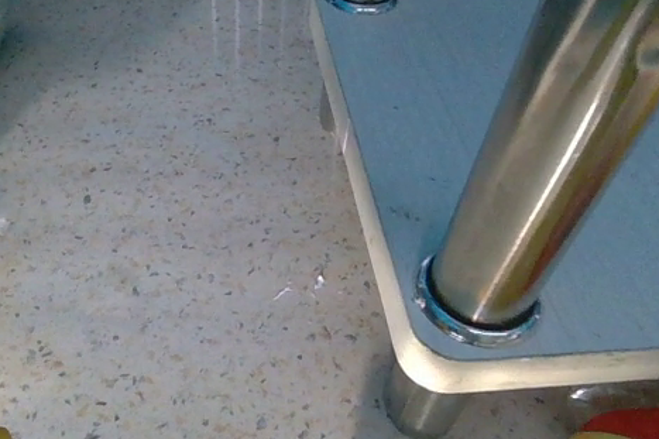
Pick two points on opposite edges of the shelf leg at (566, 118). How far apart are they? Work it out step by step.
Real size ≈ 2.3 cm
Edge pixels: (503, 90), (629, 147)
Apparent size = √((629 − 503)² + (147 − 90)²) = 138 px
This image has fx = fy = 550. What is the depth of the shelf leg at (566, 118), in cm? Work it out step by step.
Distance from the camera = focal length × real size / apparent size = 550 × 2.3 / 138 = 9.2 cm
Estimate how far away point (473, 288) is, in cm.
12.4
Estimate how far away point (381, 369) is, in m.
0.193
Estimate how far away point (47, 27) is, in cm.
33.5
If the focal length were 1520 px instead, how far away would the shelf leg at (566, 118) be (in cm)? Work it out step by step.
Distance from the camera = focal length × real size / apparent size = 1520 × 2.3 / 138 = 25.3 cm
